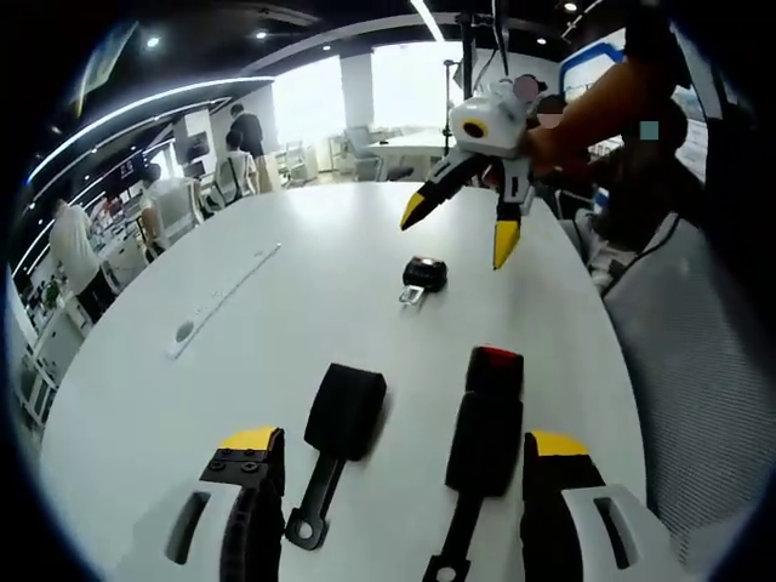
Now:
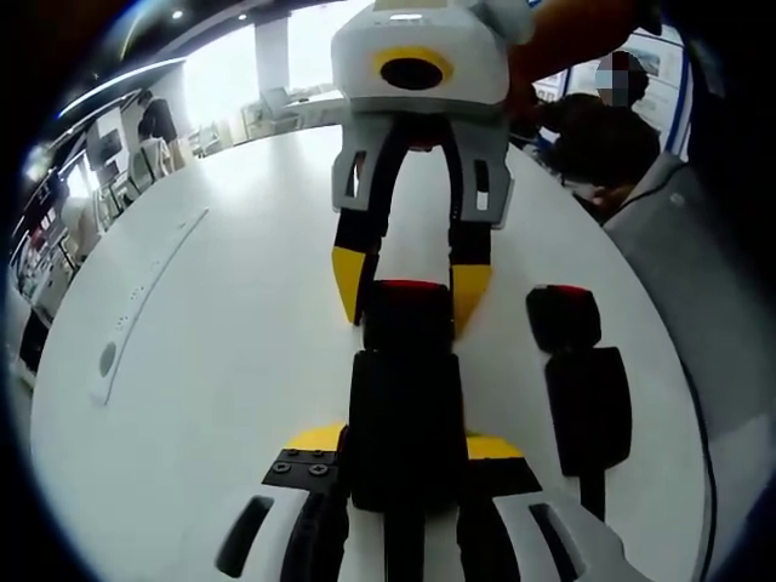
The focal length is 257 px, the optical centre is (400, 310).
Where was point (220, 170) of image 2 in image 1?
[302, 205]
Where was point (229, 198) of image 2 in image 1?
[303, 236]
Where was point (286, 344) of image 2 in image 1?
[316, 346]
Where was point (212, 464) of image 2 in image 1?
[246, 402]
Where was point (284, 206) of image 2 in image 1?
[341, 253]
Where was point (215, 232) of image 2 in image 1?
[288, 262]
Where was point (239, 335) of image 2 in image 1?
[289, 334]
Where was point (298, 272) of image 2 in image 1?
[337, 303]
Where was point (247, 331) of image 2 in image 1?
[295, 333]
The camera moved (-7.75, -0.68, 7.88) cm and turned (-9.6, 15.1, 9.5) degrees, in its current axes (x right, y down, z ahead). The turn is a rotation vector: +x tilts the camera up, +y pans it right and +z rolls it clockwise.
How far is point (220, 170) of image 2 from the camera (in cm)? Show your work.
In image 1: (302, 205)
Lens distortion: too large to triangulate
Depth ~ 40.5 cm
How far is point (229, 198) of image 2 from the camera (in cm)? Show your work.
In image 1: (303, 236)
Lens distortion: too large to triangulate
Depth ~ 30.1 cm
